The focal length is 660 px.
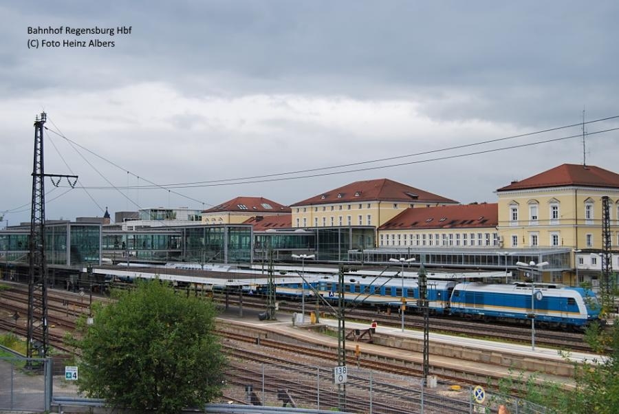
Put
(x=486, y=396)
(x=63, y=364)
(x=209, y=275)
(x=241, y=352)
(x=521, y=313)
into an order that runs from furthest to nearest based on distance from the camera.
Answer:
(x=209, y=275), (x=521, y=313), (x=241, y=352), (x=63, y=364), (x=486, y=396)

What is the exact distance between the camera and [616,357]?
500 inches

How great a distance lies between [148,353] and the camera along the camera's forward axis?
2047cm

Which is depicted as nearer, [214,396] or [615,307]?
[615,307]

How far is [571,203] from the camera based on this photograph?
64.2m

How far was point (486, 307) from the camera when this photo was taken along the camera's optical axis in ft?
149

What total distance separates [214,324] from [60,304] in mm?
44786

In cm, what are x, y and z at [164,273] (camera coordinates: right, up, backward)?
(-1238, -568, -5631)

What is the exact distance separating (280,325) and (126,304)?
2488 cm

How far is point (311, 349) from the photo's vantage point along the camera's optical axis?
122ft

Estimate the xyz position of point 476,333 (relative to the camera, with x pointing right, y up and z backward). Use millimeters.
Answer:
(10570, -8042, -41719)

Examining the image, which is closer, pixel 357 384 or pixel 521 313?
pixel 357 384

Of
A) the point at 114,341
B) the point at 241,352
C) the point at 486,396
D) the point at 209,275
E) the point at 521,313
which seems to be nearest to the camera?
the point at 114,341

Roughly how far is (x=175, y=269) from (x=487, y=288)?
29789 mm

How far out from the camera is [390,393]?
2231cm

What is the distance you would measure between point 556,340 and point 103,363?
27.8m

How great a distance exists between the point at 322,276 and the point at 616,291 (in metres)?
45.5

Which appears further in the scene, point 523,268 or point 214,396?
point 523,268

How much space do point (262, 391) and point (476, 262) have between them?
45.8 meters

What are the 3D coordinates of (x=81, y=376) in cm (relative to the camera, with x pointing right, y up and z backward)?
(-757, -563, -2186)

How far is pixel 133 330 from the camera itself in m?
20.5

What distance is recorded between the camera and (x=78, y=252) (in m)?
73.6

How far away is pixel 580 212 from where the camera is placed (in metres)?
64.2
